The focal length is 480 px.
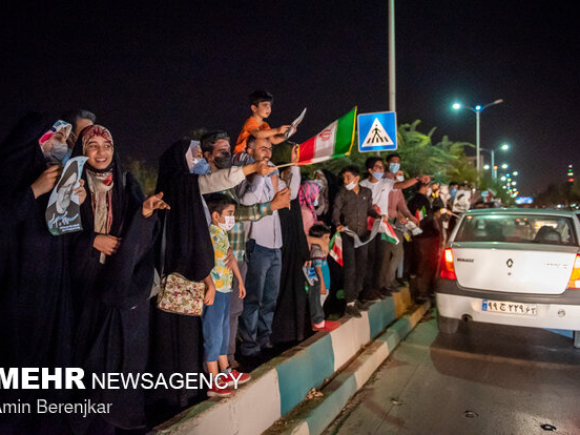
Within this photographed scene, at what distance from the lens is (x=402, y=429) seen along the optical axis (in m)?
3.79

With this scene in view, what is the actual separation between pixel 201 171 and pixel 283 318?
5.99ft

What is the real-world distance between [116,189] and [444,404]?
131 inches

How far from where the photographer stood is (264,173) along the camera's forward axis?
11.7ft

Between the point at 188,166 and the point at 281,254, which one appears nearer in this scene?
the point at 188,166

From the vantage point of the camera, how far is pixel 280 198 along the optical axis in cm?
415

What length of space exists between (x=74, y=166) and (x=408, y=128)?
14025 millimetres

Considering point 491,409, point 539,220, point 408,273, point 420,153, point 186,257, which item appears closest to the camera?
point 186,257

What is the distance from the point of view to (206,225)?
3.30 metres

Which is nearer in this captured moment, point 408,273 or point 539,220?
point 539,220

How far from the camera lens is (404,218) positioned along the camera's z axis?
785 centimetres

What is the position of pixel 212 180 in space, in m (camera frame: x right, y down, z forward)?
(-0.55, -0.27, 3.42)

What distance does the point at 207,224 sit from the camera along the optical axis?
334 centimetres

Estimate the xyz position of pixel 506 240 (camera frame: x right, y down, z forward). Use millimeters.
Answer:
(2888, 300, 6347)

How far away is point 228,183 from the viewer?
344cm

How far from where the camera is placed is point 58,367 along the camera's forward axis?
268cm

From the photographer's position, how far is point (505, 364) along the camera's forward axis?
534 cm

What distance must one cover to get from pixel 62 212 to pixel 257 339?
2.55 metres

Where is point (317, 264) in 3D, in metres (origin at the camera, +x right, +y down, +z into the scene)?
(0.31, 0.51, 5.24)

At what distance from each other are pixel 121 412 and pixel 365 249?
4.05 meters

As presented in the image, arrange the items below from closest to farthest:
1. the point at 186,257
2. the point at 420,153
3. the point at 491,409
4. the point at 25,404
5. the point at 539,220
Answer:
the point at 25,404
the point at 186,257
the point at 491,409
the point at 539,220
the point at 420,153

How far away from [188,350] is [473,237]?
457cm

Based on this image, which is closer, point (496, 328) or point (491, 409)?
point (491, 409)
